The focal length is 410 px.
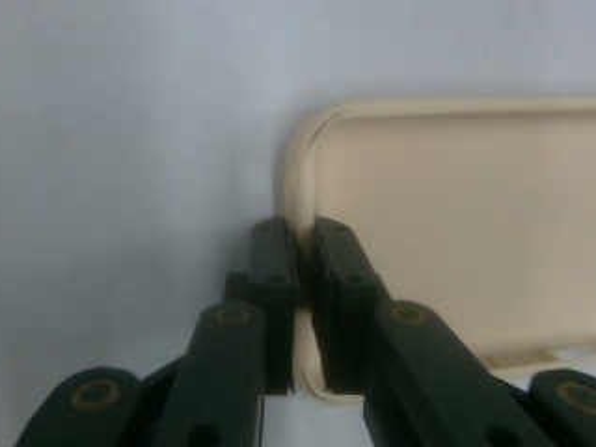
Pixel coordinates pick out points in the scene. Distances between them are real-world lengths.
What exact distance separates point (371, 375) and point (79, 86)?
8.8 centimetres

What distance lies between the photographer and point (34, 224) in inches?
3.67

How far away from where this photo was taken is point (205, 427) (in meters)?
0.044

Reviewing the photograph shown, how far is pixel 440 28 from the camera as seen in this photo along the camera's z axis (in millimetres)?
113

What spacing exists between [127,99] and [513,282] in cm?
12.8

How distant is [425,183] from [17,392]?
12.6 cm

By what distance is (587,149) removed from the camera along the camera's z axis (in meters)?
0.133

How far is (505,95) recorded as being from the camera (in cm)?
12.3

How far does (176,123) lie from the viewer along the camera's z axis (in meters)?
0.098

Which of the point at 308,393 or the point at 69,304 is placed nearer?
the point at 69,304

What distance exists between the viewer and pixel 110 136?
94 millimetres

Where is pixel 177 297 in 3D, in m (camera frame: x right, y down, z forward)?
(-0.033, 0.020, 0.108)

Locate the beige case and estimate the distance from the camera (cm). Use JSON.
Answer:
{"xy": [472, 215], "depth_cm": 12.7}

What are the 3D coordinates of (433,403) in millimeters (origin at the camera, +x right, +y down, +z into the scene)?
(16, 21, 48)

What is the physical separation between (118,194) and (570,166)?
0.441 feet

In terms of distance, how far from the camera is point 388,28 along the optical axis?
4.27 inches
